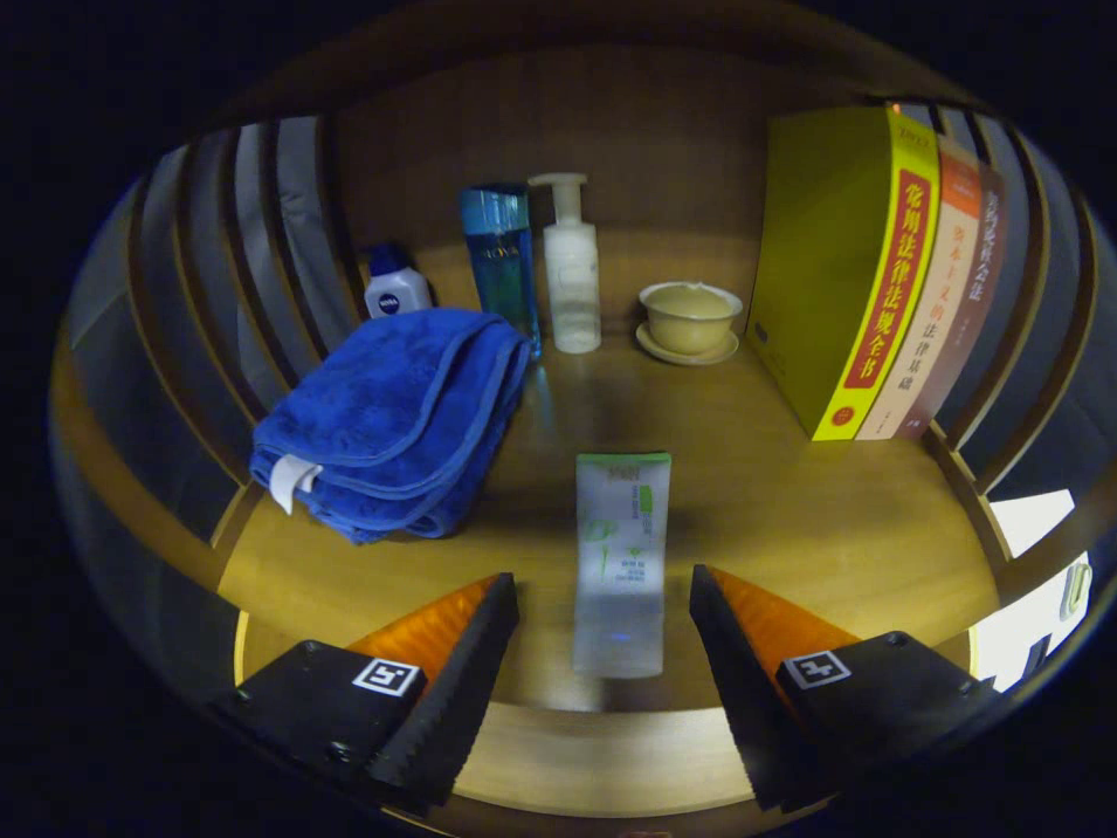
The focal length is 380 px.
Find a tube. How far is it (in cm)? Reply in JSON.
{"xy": [620, 556], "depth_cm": 18.5}
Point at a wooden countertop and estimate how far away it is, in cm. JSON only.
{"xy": [780, 510], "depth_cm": 20.4}
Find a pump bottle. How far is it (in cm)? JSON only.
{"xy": [571, 268], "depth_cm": 28.5}
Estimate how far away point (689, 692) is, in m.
0.131
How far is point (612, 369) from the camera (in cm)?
32.0
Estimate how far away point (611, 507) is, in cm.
20.9
